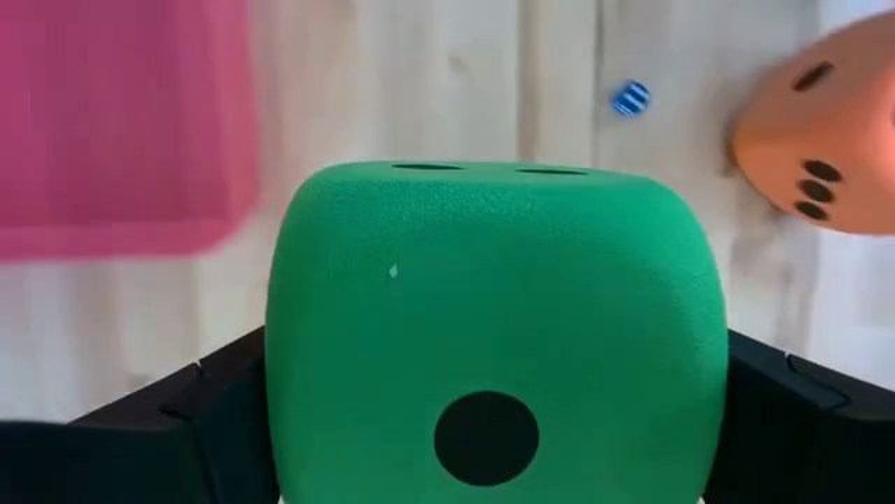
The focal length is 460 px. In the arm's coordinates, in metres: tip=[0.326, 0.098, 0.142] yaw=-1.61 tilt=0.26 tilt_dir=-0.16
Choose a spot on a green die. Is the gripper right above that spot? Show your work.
Green die: at (492, 336)
Where the gripper would land: (489, 327)
Gap right in the image ≈ -0.005 m
Gap up in the image ≈ 0.010 m
Image right, in the arm's axes = (cos(yaw), sin(yaw)) = (cos(-1.61), sin(-1.61)) = (-0.039, -0.999)
Image up, in the arm's axes = (-sin(yaw), cos(yaw)) = (0.999, -0.039)
Move = gap right × image right + gap up × image up = -0.005 × (-0.039, -0.999) + 0.010 × (0.999, -0.039) = (0.010, 0.005) m
Goal = tip + move = (0.326, 0.098) + (0.010, 0.005) = (0.336, 0.103) m
Distance to move = √(0.010² + 0.005²) = 0.011 m
Lined up (within 0.02 m)? 0.011 < 0.02, so yes
